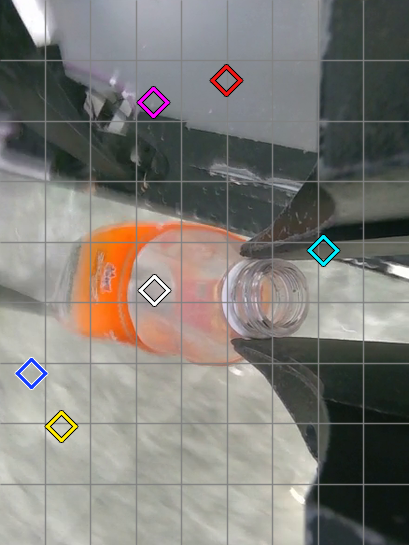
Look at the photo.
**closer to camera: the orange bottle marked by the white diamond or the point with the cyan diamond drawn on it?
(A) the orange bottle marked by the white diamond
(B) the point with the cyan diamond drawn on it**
(B)

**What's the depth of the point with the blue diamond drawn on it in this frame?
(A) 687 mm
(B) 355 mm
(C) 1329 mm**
(B)

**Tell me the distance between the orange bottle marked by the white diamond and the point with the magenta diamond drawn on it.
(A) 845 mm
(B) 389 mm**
(B)

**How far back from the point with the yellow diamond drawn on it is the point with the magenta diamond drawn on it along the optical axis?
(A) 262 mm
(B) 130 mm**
(B)

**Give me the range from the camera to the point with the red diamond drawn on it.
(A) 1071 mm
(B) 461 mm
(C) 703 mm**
(B)

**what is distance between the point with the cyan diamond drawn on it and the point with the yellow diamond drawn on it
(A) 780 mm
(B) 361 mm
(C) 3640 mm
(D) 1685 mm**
(B)

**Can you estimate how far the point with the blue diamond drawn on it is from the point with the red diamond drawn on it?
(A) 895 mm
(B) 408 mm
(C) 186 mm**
(B)

